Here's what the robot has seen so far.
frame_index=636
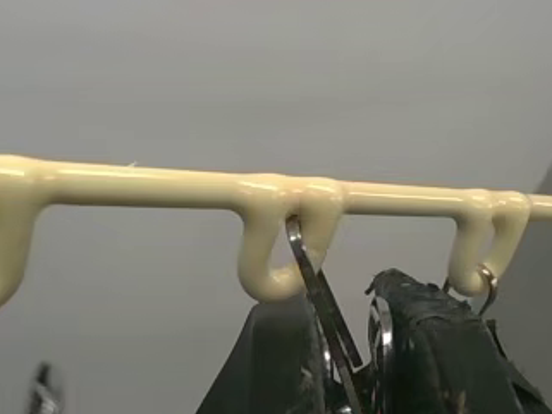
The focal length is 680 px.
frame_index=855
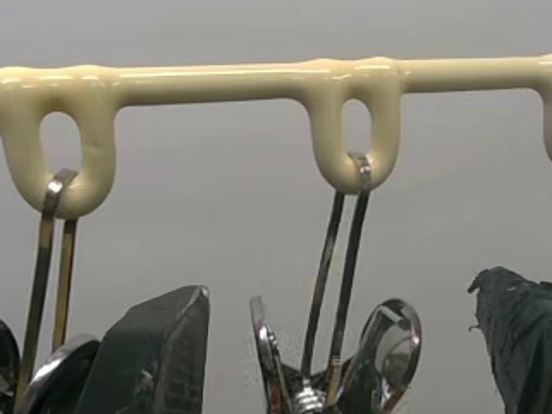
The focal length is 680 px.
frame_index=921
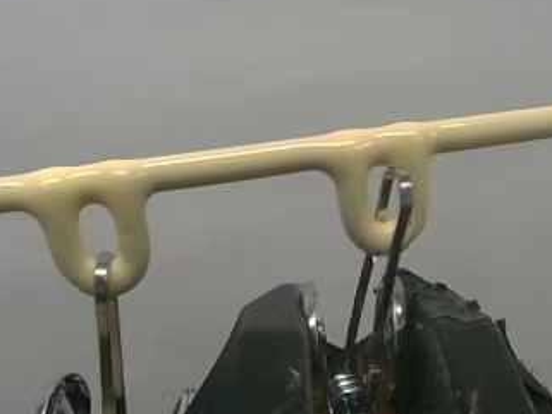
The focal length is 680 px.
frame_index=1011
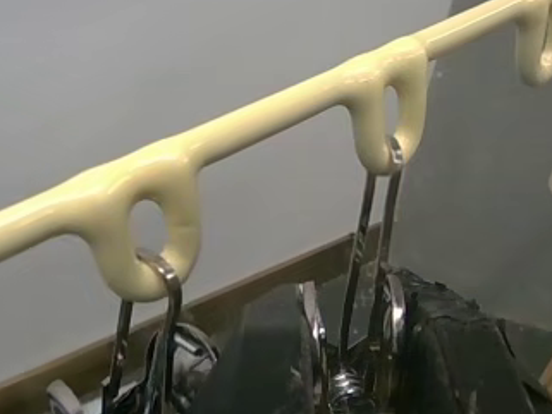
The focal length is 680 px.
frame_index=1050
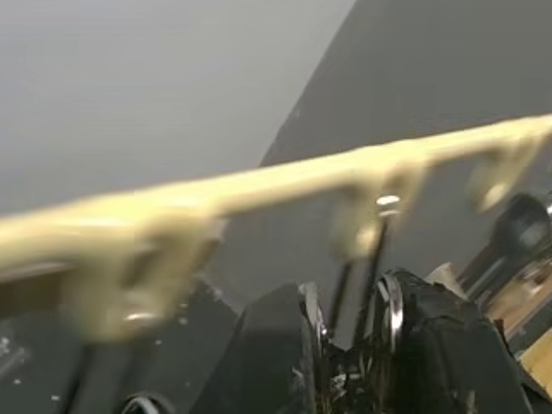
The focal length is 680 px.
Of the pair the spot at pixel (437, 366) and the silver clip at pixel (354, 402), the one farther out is the silver clip at pixel (354, 402).
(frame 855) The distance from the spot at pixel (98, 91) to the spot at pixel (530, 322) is 71 millimeters.
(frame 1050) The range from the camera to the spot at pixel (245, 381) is 73 millimeters.
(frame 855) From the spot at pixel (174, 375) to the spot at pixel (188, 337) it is 11 millimeters.
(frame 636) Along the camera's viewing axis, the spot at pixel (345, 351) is 94 millimeters out.
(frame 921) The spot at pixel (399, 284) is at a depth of 93 millimeters.
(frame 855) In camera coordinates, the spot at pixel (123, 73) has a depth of 115 millimeters.
